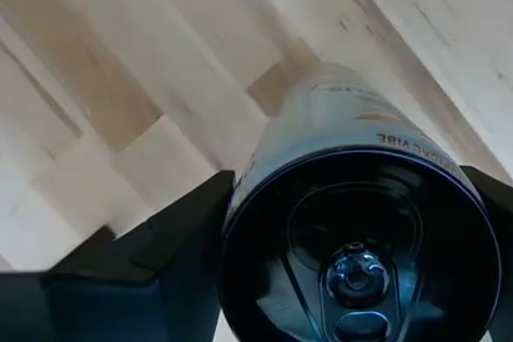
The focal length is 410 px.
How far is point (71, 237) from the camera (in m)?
0.24
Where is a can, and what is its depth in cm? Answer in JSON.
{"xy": [362, 250], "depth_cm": 7.7}
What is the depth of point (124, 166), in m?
0.24
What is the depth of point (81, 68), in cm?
23.0
